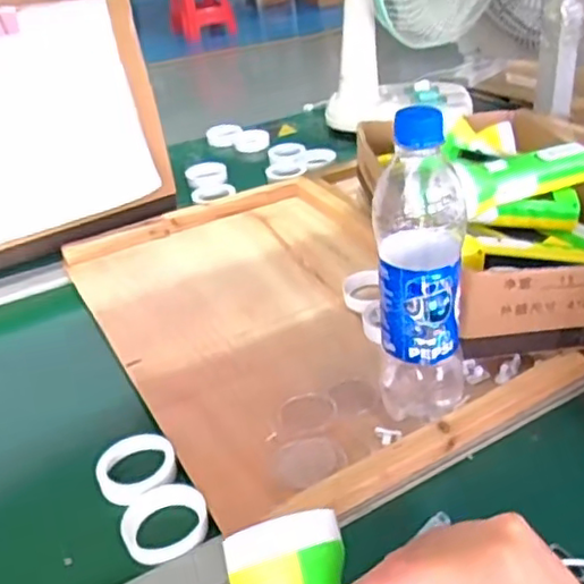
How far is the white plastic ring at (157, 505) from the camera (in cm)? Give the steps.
Opposite edges: (120, 524), (208, 524)
Physical span ≈ 5.9 cm
Apparent span = 208 − 120 = 88 px
Focal length ≈ 690 px
Distance from the camera = focal length × physical span ÷ apparent span = 690 × 5.9 ÷ 88 = 46.3 cm
